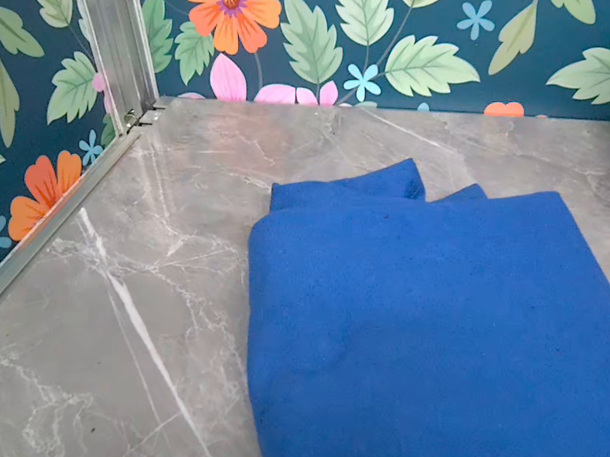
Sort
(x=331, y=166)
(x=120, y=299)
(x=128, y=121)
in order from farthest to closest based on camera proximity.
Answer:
(x=128, y=121), (x=331, y=166), (x=120, y=299)

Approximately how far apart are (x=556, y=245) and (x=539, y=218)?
0.023 meters

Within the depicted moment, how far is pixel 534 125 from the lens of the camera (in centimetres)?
41.0

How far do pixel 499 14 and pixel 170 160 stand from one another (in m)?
0.286

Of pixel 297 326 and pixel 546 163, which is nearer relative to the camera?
pixel 297 326

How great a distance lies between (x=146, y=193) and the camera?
0.379 m

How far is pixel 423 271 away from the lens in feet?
0.873

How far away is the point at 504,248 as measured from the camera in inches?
10.98

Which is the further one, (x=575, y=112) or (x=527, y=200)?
(x=575, y=112)

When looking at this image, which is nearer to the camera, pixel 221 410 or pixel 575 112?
pixel 221 410

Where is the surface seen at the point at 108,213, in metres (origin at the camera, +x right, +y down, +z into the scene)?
(-0.142, -0.010, 0.363)

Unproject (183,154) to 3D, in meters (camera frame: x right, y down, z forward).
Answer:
(-0.101, -0.057, 0.417)

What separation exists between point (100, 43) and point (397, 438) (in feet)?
1.262

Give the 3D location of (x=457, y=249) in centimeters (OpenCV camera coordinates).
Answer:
(8.4, 1.1, 28.0)

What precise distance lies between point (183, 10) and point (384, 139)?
0.217 metres

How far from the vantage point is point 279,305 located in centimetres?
25.4

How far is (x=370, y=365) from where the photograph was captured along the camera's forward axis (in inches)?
8.87

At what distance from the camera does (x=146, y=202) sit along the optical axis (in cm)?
36.9

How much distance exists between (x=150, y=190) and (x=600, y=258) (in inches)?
11.84

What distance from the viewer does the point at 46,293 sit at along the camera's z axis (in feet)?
0.993

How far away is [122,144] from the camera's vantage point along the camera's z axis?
439mm

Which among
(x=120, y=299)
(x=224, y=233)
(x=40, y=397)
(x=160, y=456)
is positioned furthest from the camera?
(x=224, y=233)

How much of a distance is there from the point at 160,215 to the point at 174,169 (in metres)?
0.060
